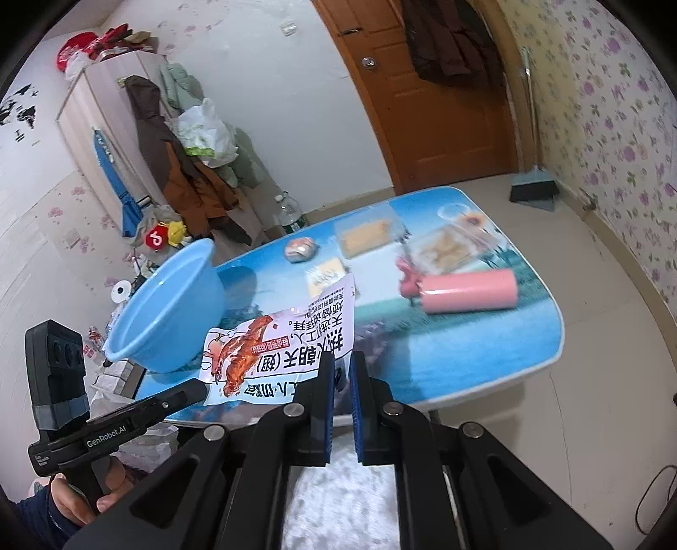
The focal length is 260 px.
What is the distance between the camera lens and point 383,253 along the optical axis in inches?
12.06

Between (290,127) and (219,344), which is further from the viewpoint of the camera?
(290,127)

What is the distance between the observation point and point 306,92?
1.111 meters

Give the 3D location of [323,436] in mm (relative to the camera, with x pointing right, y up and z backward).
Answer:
(-5, -43, -67)

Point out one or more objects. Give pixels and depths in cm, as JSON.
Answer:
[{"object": "pink bottle", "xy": [466, 292], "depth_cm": 19.0}, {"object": "printed table", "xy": [466, 339], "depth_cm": 18.3}, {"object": "broom", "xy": [533, 191], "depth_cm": 94.6}, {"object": "small yellow box", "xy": [324, 275], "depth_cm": 28.7}]

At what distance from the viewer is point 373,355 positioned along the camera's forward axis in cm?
20.8

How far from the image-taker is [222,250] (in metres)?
1.306

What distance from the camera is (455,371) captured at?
169mm

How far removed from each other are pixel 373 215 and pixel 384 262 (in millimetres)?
117

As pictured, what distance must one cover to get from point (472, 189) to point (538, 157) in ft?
1.535

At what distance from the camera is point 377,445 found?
0.207ft

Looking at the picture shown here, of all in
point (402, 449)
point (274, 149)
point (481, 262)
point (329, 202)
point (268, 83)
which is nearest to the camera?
point (402, 449)

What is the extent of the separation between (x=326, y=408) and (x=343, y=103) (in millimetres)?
1509

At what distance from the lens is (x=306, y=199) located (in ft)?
5.306

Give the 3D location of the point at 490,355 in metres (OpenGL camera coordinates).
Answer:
(0.112, -0.048, -0.164)

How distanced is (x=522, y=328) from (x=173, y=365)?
0.394 metres

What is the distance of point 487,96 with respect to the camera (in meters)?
0.953

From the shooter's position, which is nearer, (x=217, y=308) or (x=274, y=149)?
(x=217, y=308)
